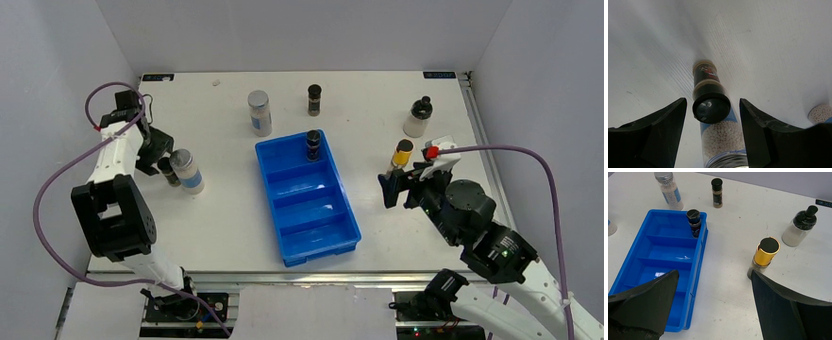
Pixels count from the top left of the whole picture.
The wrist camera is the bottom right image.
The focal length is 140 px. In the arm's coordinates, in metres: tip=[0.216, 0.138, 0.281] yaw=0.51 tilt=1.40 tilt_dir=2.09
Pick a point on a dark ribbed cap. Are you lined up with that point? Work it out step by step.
Dark ribbed cap: pixel (769, 244)
Going straight down, the gripper lands at: (721, 311)
Gap right in the image ≈ 0.103 m
Gap up in the image ≈ 0.102 m
Image right, in the arm's axes = (cos(yaw), sin(yaw)) = (cos(0.51), sin(0.51)) = (0.873, 0.488)
Image up, in the arm's axes = (-sin(yaw), cos(yaw)) = (-0.488, 0.873)
Move = gap right × image right + gap up × image up = 0.103 × (0.873, 0.488) + 0.102 × (-0.488, 0.873) = (0.040, 0.139) m
Target = tip + move = (0.216, 0.138) + (0.040, 0.139) = (0.256, 0.277) m
Distance to move = √(0.040² + 0.139²) = 0.145 m
Lined up (within 0.02 m)? 0.145 ≥ 0.02, so no
